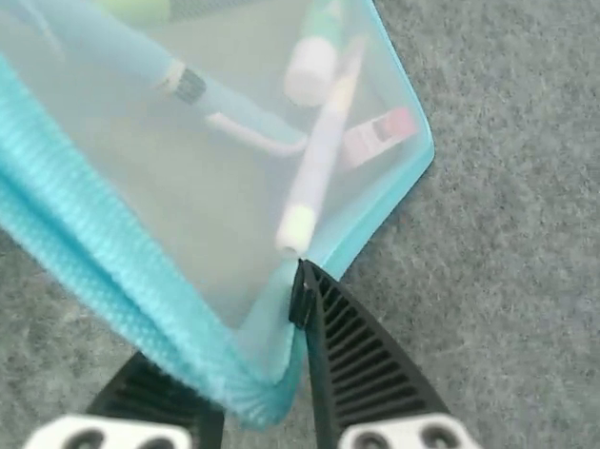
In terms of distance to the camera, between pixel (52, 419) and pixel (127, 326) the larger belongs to pixel (52, 419).
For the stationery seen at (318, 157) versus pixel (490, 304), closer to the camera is the stationery seen at (318, 157).
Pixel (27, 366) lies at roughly 166 millimetres from the camera.
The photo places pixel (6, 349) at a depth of 165 millimetres.
